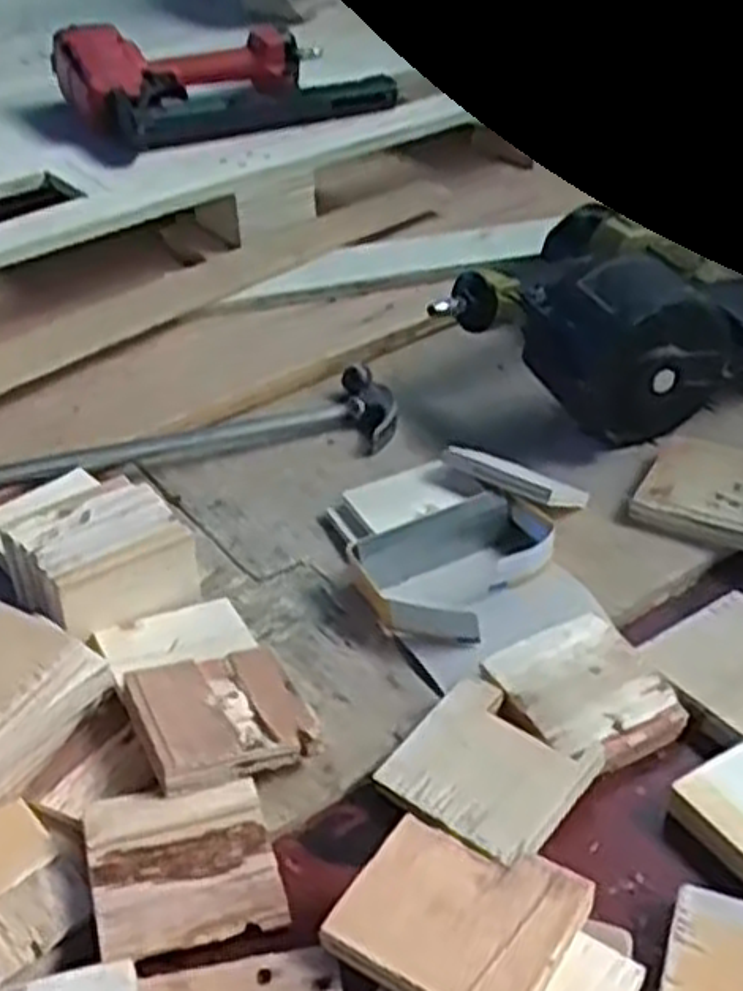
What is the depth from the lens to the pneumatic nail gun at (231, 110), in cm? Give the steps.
Opposite edges: (57, 84), (397, 88)
Actual span across the line of sight ≈ 36.0 cm
Apparent span = √((397 − 57)² + (88 − 84)²) = 340 px
Focal length ≈ 1080 px
Depth = focal length × actual span ÷ apparent span = 1080 × 36.0 ÷ 340 = 114.4 cm
